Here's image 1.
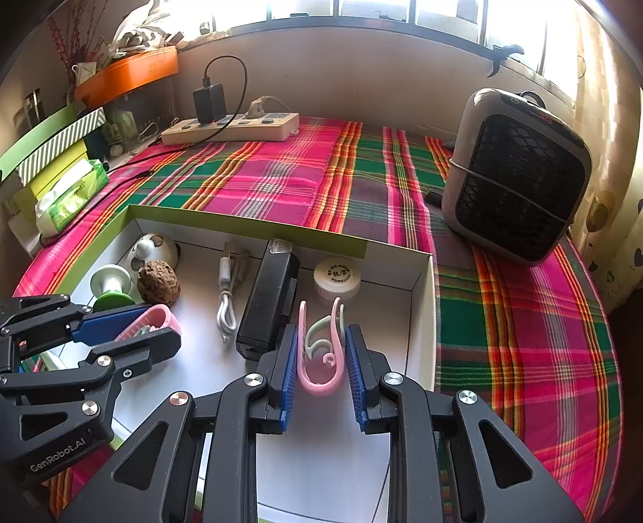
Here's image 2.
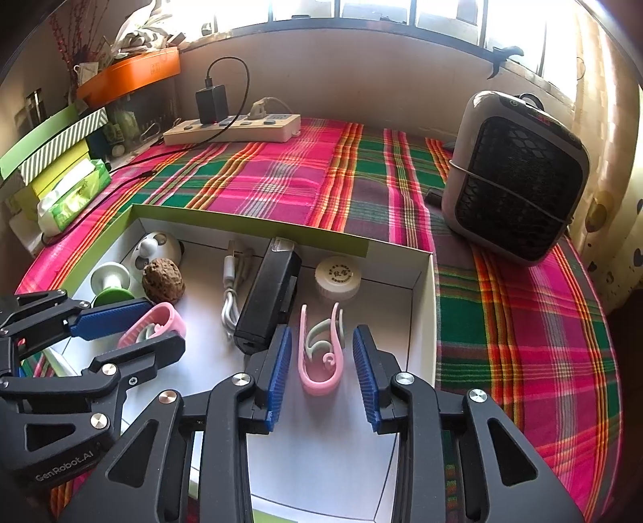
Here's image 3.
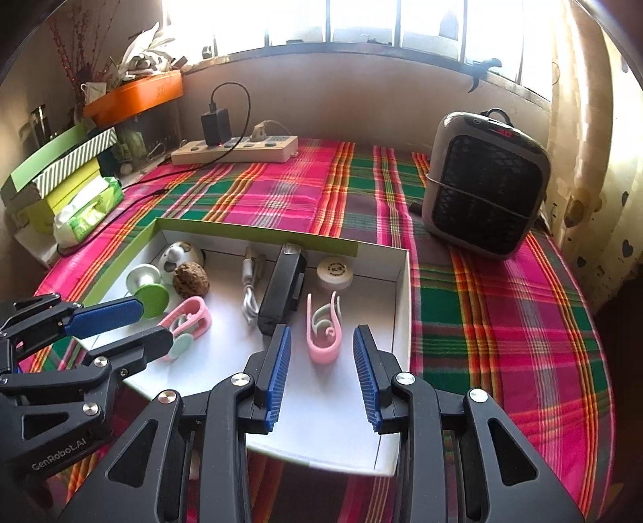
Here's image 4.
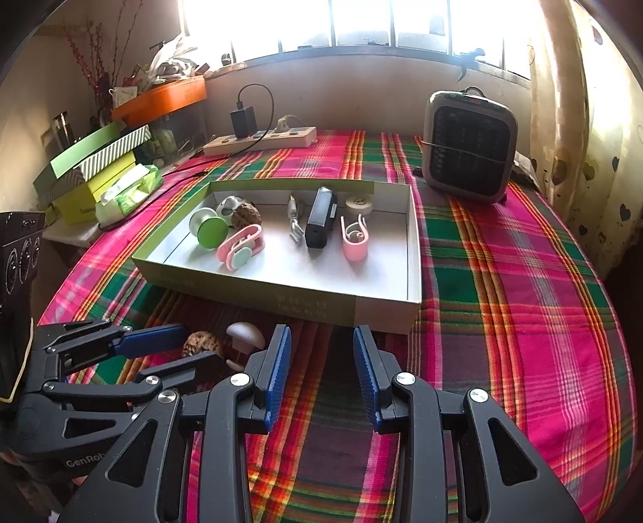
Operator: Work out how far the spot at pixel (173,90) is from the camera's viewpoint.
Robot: About 39.4 cm.
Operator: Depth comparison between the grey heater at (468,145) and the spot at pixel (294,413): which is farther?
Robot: The grey heater at (468,145).
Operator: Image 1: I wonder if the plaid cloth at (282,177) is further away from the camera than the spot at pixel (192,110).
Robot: No.
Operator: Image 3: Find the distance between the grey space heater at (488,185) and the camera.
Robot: About 16.8 cm.
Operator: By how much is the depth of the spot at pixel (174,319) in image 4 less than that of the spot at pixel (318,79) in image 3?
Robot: 22.4 cm.
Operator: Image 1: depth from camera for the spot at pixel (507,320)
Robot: About 13.8 cm.
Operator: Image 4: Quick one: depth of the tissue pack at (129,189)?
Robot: About 32.7 cm.
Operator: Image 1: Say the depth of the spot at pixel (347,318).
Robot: About 14.0 cm.
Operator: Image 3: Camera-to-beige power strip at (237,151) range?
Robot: About 36.9 cm.
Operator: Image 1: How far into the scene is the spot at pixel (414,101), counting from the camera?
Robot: About 35.4 cm.
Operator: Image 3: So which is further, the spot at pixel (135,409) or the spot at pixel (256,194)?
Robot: The spot at pixel (256,194).
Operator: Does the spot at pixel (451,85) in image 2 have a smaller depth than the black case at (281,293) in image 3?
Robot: No.
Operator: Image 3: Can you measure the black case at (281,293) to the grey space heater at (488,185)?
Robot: About 19.1 cm.
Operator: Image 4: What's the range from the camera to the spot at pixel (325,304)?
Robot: About 14.7 cm.
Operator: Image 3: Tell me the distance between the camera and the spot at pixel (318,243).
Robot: About 18.6 cm.
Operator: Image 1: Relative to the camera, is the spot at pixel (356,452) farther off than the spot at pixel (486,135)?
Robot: No.
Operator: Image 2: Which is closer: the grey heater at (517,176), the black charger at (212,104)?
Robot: The grey heater.
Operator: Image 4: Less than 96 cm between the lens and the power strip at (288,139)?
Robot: Yes.
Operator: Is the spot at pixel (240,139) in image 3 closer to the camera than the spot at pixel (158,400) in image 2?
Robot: No.
